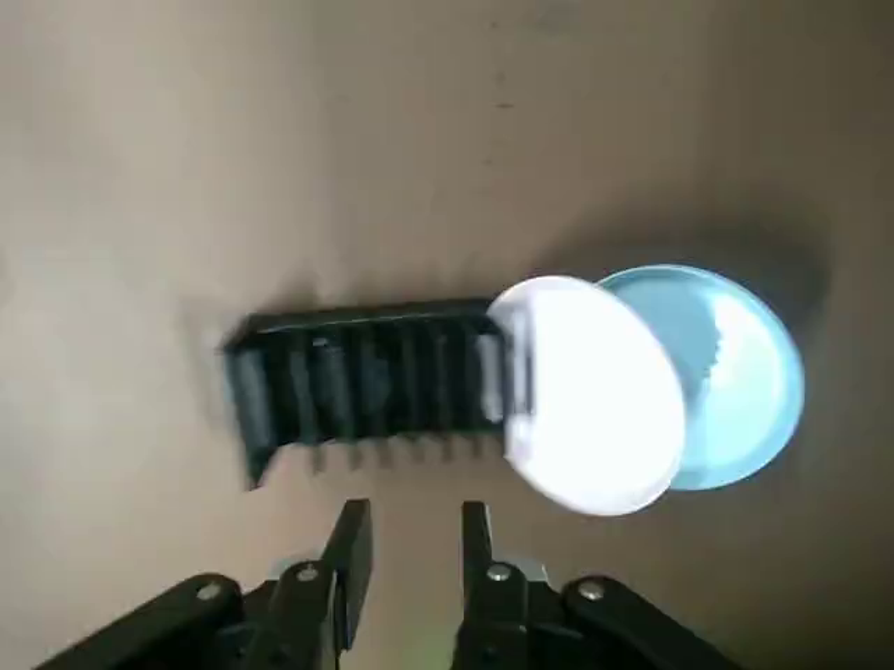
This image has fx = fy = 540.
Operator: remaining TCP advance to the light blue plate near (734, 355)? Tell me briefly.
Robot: Looks like 11.6 inches.
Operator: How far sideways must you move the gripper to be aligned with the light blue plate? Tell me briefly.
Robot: Close to 9.6 inches right.
